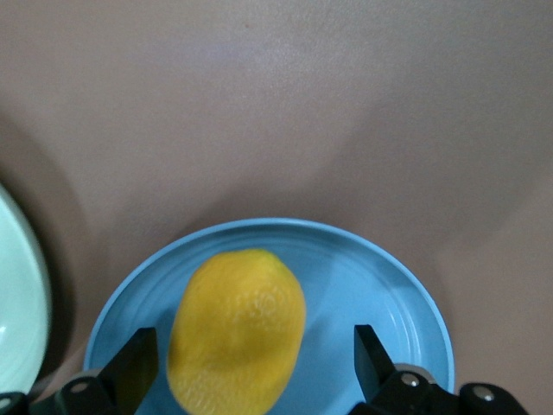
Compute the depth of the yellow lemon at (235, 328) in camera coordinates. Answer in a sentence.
I'd estimate 5.4 inches.
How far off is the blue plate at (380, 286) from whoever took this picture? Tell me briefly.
Depth: 7.3 inches.
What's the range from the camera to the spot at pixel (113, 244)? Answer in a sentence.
The camera is 7.1 inches from the spot at pixel (113, 244).
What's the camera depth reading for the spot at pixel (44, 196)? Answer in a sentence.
I'd estimate 6.8 inches.
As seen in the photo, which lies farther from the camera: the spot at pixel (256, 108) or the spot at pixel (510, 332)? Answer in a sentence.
The spot at pixel (510, 332) is more distant.
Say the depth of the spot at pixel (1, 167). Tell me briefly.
Looks like 6.6 inches.
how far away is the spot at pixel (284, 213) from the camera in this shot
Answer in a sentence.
The spot at pixel (284, 213) sits about 7.0 inches away.
